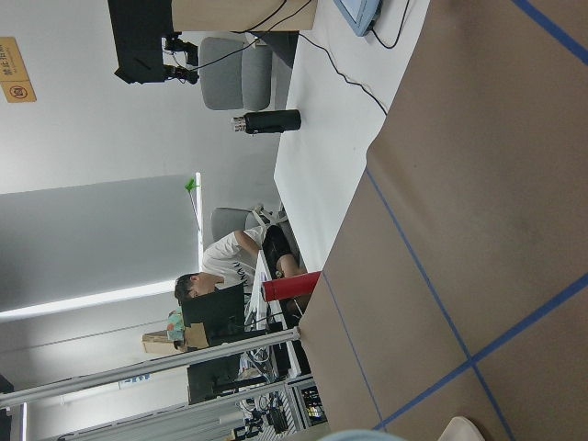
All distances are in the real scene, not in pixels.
The point at [419, 336] lies at a distance from the point at [500, 212] of about 31 cm.
The camera sees the point at [419, 336] at a depth of 74 cm.
Of the point at [335, 201] and the point at [500, 212], the camera is closer to the point at [500, 212].
The 3D distance between the point at [335, 201] and the point at [311, 337] comes to 44 cm.
Comparing how far the point at [311, 337] and the point at [358, 77] are from the camera, the nearer is the point at [358, 77].
